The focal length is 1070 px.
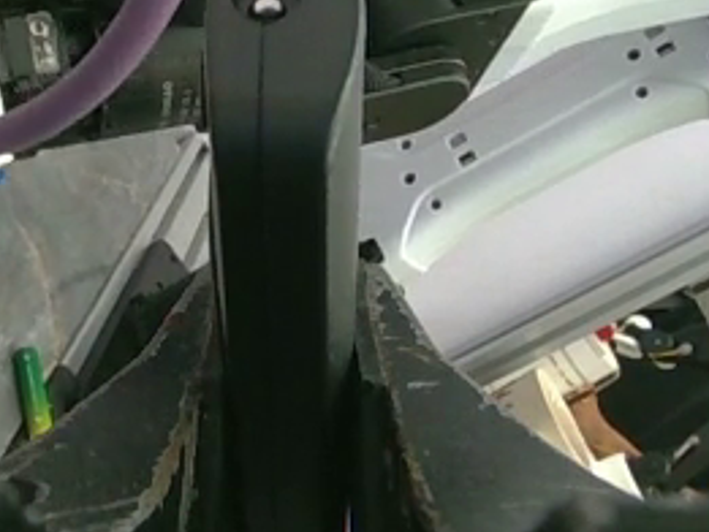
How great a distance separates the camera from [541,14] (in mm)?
344

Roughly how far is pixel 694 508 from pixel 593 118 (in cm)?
47.6

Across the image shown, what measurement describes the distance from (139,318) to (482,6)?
321 millimetres

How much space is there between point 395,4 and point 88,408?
0.237 meters

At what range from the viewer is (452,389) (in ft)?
0.336

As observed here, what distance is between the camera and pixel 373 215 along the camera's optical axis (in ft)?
1.706

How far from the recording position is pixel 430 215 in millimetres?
516

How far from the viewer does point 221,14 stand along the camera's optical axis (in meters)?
0.087

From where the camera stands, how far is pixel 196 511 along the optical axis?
8.7 centimetres

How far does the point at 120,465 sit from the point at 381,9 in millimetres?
247

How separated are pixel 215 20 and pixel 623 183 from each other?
82.1 cm

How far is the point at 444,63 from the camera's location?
0.322 m

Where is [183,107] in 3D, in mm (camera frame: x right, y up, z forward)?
(-50, 47, 306)

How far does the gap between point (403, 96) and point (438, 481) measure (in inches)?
9.70

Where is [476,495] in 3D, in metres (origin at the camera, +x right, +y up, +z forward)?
(0.009, -0.016, 0.078)

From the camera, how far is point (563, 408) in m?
0.909

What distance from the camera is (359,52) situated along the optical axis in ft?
0.285

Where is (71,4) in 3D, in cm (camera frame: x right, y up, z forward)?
(-7.7, 7.1, 28.1)
